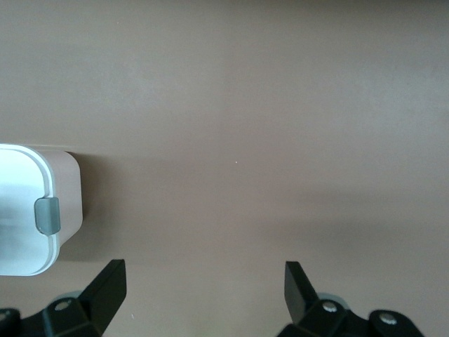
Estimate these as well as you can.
What is the current distance between the fingertips and the lid located at x=30, y=226?
(1) 0.44 m
(2) 0.69 m
(3) 0.28 m
(4) 0.18 m
(1) 0.44 m
